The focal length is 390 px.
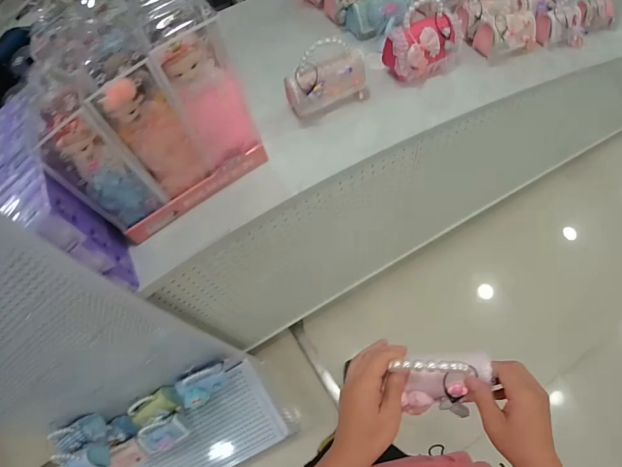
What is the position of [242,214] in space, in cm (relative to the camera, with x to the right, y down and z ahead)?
(-12.1, -3.4, 68.1)

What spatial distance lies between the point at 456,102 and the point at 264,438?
1116 mm

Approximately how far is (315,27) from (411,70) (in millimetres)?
375

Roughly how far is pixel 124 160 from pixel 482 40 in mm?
762

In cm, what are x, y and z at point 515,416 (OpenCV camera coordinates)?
(20.9, 18.7, 33.2)

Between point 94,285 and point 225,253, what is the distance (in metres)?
0.287

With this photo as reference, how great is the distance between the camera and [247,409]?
3.829 feet

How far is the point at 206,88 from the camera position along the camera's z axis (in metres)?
0.534

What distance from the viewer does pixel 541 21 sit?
76.8 centimetres

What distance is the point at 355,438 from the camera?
1.164ft

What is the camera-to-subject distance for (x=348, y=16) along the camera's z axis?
798 mm

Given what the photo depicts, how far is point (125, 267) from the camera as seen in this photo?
0.608m

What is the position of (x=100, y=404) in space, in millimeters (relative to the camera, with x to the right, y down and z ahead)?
(-584, 422, 868)

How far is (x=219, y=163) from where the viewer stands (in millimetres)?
640

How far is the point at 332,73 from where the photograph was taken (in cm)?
67.6

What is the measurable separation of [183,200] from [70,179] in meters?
0.216

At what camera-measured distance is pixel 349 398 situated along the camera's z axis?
0.374 metres

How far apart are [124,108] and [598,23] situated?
1207mm
